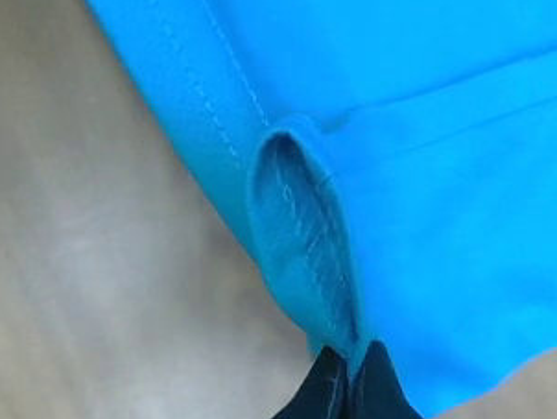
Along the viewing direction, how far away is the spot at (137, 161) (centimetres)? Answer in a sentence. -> I'd estimate 22.2 centimeters.
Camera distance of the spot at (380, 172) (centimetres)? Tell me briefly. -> Approximately 21.3 centimeters.
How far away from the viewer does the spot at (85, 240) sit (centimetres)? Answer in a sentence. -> It's about 22.6 centimeters away.
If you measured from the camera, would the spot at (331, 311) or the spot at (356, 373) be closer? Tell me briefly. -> Should be the spot at (356, 373).
